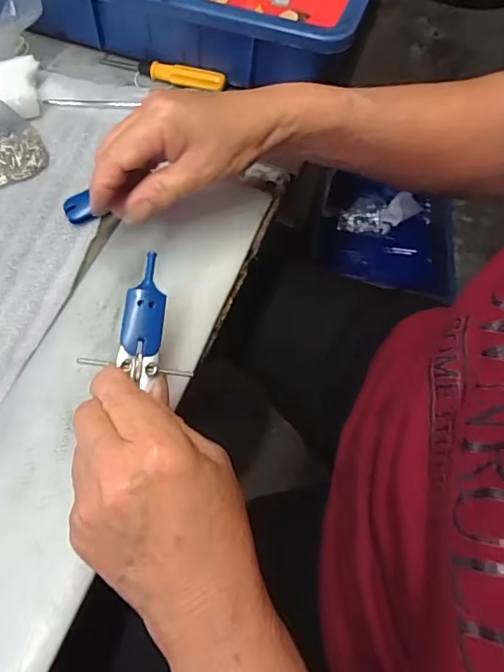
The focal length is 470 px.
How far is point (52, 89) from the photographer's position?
0.372 meters

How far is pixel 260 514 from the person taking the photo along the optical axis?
39.9 cm

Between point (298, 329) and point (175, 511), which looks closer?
point (175, 511)

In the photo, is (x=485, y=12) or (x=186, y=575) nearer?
(x=186, y=575)

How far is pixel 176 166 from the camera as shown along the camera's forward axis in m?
0.253

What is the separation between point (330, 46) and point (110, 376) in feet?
0.916

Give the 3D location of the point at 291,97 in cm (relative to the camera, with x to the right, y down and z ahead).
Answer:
(2.2, -14.3, 27.3)

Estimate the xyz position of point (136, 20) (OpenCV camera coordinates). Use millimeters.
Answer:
(-97, -265, 353)

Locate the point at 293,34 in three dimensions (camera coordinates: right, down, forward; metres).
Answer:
(0.029, -0.220, 0.326)

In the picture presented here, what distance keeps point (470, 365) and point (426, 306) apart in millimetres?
217

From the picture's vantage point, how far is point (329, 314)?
0.464 m

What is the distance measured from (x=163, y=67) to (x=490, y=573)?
40.6cm

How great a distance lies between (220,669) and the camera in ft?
0.641

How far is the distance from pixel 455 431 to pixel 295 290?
253mm

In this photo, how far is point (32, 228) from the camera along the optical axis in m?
0.318

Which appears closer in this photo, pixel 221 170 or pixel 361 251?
pixel 221 170

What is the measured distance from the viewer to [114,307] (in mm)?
300

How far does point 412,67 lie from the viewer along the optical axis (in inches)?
63.81

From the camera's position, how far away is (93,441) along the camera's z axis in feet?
0.668

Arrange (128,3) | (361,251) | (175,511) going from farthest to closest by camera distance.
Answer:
(361,251) > (128,3) > (175,511)

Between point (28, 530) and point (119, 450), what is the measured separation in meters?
0.090

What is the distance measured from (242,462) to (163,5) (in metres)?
0.796

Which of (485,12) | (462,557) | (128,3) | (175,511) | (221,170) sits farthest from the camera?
(485,12)
